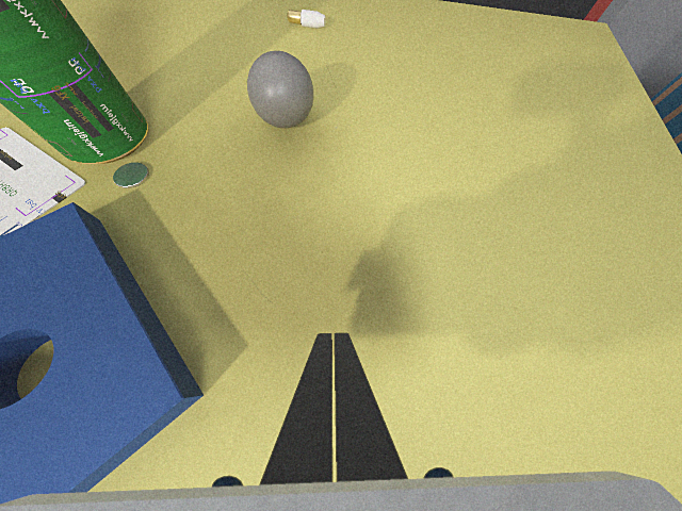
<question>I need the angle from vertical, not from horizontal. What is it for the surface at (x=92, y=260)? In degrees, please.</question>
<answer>90</answer>
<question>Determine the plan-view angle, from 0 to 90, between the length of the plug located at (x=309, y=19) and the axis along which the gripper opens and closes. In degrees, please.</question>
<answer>11</answer>
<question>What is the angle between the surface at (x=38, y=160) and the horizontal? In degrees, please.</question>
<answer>0</answer>
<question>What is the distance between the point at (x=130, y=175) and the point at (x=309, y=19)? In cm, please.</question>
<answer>21.4</answer>
